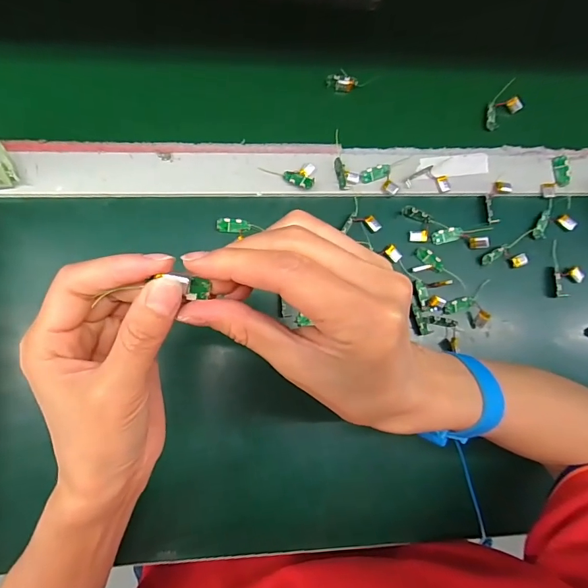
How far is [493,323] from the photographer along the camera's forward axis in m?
0.39

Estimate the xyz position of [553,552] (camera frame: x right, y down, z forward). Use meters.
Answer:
(0.160, 0.161, 0.265)

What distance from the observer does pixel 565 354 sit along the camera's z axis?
16.00 inches

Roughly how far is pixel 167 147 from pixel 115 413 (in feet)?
0.88

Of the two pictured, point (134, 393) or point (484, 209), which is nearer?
point (134, 393)

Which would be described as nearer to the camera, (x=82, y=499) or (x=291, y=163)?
(x=82, y=499)

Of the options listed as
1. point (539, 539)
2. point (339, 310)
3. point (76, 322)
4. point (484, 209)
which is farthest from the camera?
point (484, 209)

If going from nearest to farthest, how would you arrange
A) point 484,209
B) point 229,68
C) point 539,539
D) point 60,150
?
point 539,539 < point 60,150 < point 484,209 < point 229,68

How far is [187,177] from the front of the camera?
367 millimetres

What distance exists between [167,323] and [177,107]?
87.2cm

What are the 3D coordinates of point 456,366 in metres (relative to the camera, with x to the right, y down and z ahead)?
(0.095, 0.043, 0.250)

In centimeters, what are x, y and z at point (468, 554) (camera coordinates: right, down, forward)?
(12.5, 18.8, 30.4)

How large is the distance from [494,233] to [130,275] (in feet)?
1.09

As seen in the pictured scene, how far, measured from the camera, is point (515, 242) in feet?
1.27

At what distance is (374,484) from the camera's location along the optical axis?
36.0cm

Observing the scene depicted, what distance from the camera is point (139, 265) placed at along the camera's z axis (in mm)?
175

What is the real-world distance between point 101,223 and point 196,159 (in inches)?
3.91

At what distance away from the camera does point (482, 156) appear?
0.41 m

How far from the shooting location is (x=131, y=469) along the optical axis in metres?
0.20

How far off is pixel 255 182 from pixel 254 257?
22.6 centimetres

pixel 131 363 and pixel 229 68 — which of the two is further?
pixel 229 68

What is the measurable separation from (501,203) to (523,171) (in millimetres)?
40

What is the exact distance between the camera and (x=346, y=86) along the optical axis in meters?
0.41
